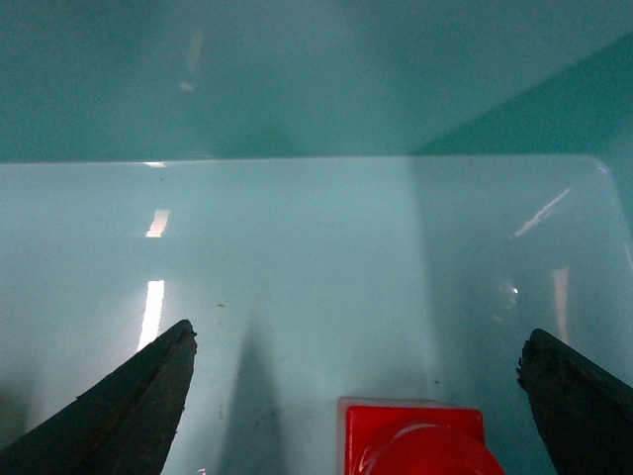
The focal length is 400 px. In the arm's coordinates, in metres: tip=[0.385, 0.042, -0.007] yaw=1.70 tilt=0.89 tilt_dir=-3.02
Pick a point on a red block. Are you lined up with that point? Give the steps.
Red block: at (415, 441)
Where the gripper would land if lowered vertically: (350, 348)
Gap right in the image ≈ 0.008 m
Gap up in the image ≈ -0.021 m
Image right, in the arm's axes = (cos(yaw), sin(yaw)) = (cos(1.70), sin(1.70)) = (-0.129, 0.992)
Image up, in the arm's axes = (-sin(yaw), cos(yaw)) = (-0.992, -0.129)
Move = gap right · image right + gap up · image up = 0.008 · (-0.129, 0.992) + (-0.021) · (-0.992, -0.129) = (0.020, 0.011) m
Goal = tip + move = (0.385, 0.042) + (0.020, 0.011) = (0.405, 0.053) m
Length of the move = √(0.020² + 0.011²) = 0.023 m
Lined up (within 0.02 m)? 0.023 ≥ 0.02, so no
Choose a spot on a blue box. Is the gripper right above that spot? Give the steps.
Blue box: at (298, 248)
Where the gripper would land if lowered vertically: (350, 348)
Gap right in the image ≈ -0.018 m
Gap up in the image ≈ 0.034 m
Image right, in the arm's axes = (cos(yaw), sin(yaw)) = (cos(1.70), sin(1.70)) = (-0.129, 0.992)
Image up, in the arm's axes = (-sin(yaw), cos(yaw)) = (-0.992, -0.129)
Move = gap right · image right + gap up · image up = -0.018 · (-0.129, 0.992) + 0.034 · (-0.992, -0.129) = (-0.031, -0.022) m
Goal = tip + move = (0.385, 0.042) + (-0.031, -0.022) = (0.354, 0.020) m
Length of the move = √((-0.031)² + (-0.022)²) = 0.038 m
Lined up (within 0.02 m)? 0.038 ≥ 0.02, so no
